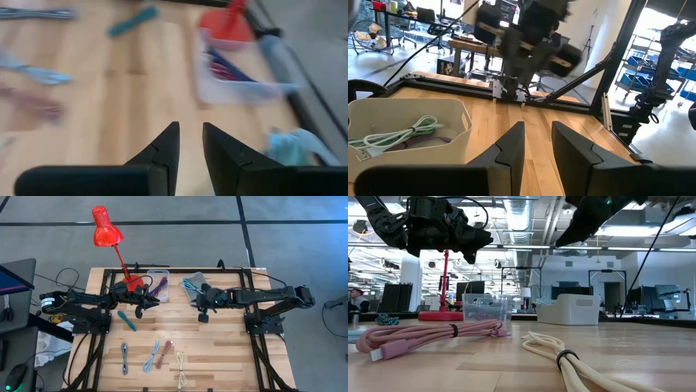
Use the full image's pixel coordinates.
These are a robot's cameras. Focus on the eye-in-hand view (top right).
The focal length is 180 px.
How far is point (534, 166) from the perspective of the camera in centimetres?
38.1

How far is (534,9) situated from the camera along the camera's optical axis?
26.0cm

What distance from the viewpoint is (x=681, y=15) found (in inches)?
153.33

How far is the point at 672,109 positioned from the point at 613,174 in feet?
19.057

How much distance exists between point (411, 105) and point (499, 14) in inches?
10.46

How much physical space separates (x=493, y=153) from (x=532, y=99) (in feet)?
2.048

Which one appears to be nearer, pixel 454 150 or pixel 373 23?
pixel 454 150

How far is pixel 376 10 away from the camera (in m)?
3.311

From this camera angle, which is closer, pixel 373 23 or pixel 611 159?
pixel 611 159

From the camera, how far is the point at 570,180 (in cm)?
7.6

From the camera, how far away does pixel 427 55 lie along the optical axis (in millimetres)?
3800

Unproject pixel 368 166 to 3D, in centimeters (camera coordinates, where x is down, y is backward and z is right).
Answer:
(9.8, -25.6, -22.8)

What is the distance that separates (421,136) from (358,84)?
273 mm

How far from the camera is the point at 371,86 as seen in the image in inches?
18.55

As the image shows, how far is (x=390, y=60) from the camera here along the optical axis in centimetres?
327.5

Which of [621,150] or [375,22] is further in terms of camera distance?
[375,22]

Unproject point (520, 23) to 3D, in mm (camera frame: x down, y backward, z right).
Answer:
(-121, -278, -5)

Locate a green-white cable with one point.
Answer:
[402, 130]
